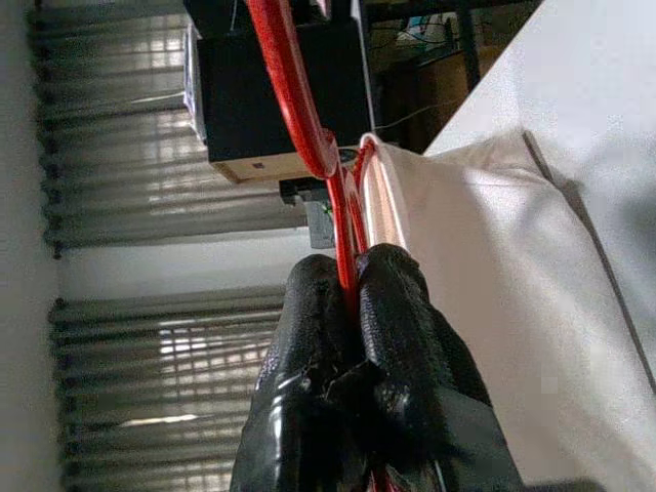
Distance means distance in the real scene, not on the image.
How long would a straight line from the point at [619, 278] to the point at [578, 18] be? 5 inches.
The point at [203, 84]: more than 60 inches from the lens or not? Nope.
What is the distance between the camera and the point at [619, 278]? 7 inches.
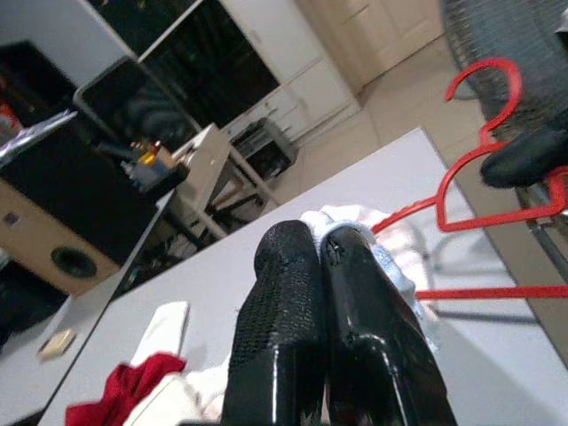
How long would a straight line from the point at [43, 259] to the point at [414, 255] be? 37 inches.
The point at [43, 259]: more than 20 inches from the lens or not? Yep.
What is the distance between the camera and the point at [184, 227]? 45 inches.
